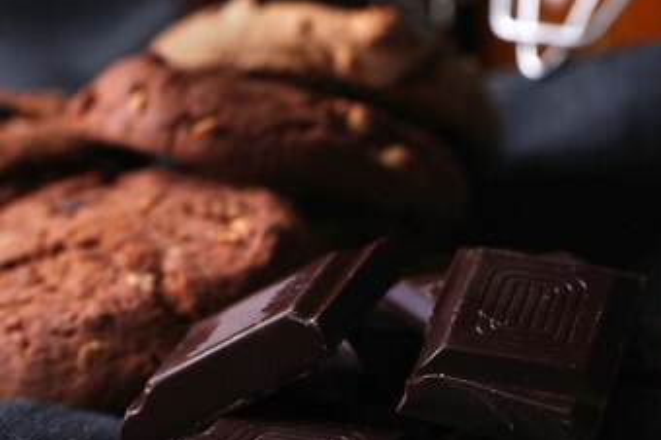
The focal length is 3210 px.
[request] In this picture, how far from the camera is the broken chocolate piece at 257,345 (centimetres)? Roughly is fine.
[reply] 48cm
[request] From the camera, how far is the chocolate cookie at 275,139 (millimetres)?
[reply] 537mm
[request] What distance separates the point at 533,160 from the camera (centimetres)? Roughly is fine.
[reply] 61cm
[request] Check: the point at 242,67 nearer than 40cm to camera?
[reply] no
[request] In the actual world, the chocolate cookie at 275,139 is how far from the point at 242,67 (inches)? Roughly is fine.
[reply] 1in
